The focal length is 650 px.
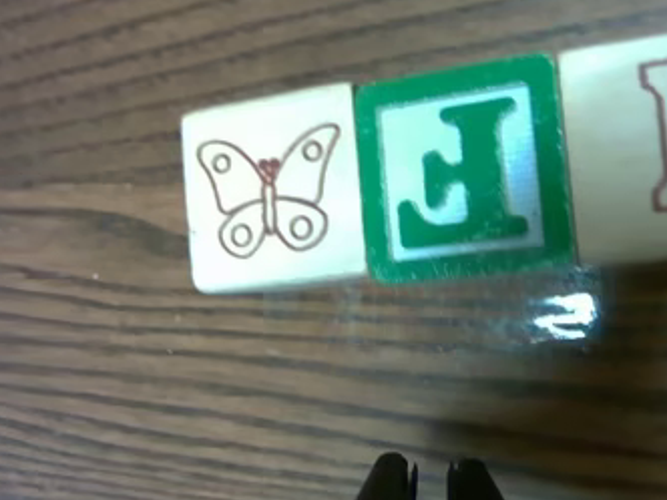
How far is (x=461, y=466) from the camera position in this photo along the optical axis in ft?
0.279

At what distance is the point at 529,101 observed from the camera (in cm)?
8.6

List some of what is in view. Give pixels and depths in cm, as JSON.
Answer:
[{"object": "butterfly", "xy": [274, 189], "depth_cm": 10.3}, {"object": "green letter cube", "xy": [465, 165], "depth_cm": 9.0}]

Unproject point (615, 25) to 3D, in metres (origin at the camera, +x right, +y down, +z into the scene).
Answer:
(0.050, -0.040, 0.109)

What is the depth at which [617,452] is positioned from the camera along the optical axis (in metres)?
0.107

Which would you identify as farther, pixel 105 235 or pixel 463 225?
pixel 105 235

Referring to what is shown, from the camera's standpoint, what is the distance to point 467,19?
0.121 m

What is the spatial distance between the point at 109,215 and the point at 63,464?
5.7 centimetres

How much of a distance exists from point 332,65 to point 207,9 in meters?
0.033

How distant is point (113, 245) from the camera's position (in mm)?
155

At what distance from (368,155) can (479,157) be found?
0.017m

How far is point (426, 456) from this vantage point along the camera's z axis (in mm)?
123

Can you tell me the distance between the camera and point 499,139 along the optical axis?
0.088 m

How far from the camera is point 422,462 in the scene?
0.403ft

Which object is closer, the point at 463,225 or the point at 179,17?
the point at 463,225

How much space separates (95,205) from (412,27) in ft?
0.268

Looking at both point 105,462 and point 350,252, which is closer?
point 350,252

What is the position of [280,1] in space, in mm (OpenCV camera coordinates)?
(-10, -52, 139)
